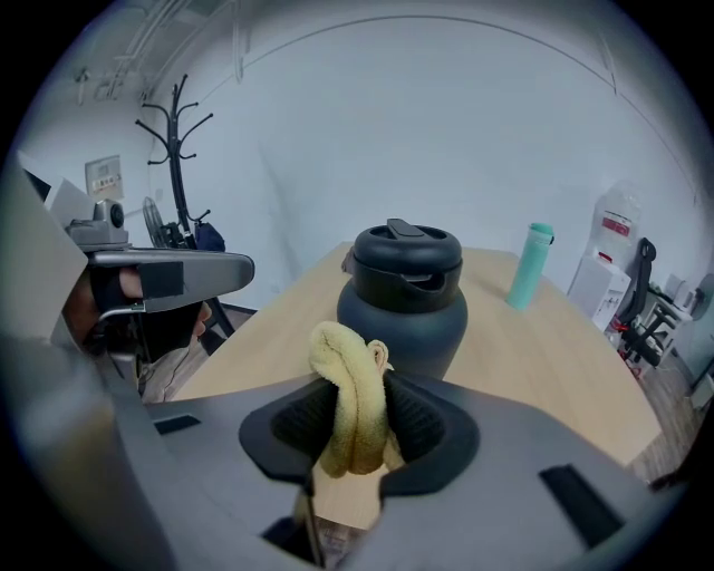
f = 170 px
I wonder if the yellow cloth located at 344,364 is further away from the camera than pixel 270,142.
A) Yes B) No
B
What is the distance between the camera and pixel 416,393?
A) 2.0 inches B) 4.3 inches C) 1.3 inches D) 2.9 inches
D
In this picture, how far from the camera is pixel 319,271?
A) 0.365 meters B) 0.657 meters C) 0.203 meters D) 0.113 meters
B
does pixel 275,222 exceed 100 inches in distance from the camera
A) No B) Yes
A
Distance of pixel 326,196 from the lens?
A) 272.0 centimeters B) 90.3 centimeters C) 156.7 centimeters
B
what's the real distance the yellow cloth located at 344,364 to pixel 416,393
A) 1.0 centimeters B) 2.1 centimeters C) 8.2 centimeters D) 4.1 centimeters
D
